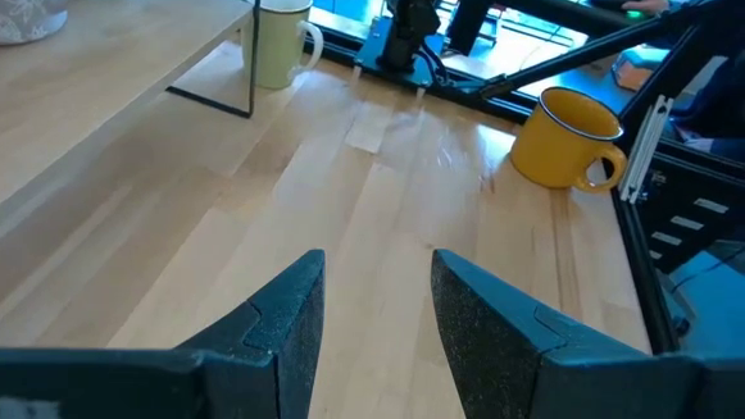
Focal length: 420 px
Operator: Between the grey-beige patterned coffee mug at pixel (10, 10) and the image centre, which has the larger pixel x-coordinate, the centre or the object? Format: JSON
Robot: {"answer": "the centre"}
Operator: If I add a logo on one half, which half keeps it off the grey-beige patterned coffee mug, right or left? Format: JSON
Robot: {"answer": "right"}
